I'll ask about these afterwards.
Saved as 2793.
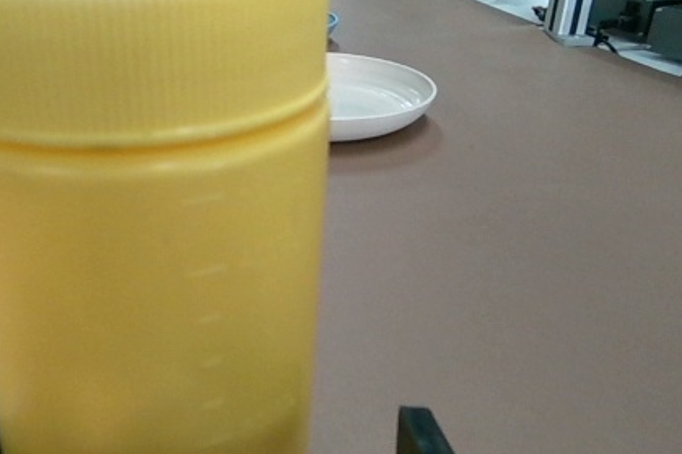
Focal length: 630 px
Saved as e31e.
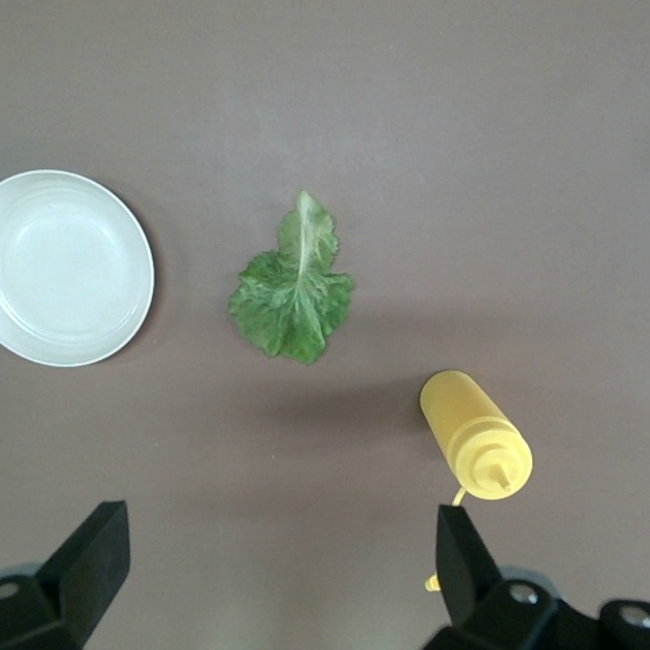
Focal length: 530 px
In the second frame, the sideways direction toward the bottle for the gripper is right.
